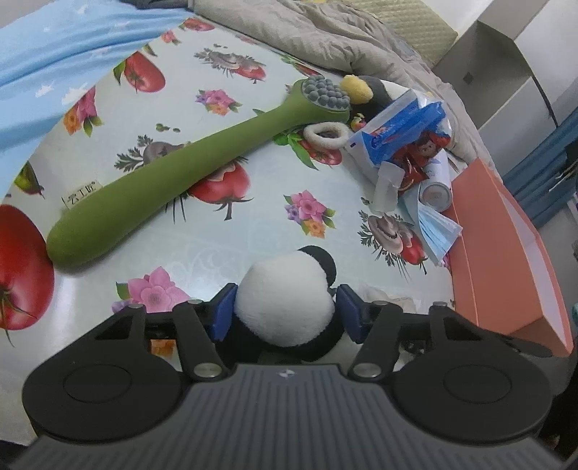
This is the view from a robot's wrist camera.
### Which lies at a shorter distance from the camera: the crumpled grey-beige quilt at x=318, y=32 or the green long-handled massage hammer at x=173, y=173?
The green long-handled massage hammer, it seems.

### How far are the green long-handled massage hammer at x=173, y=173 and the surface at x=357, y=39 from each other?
Close to 69.2 cm.

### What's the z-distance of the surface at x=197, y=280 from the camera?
Roughly 17.6 cm from the viewpoint.

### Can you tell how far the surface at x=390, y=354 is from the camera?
Roughly 6.5 cm.

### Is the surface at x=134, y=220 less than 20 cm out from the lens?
Yes

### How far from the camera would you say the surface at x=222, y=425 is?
The depth is 4.1 cm.

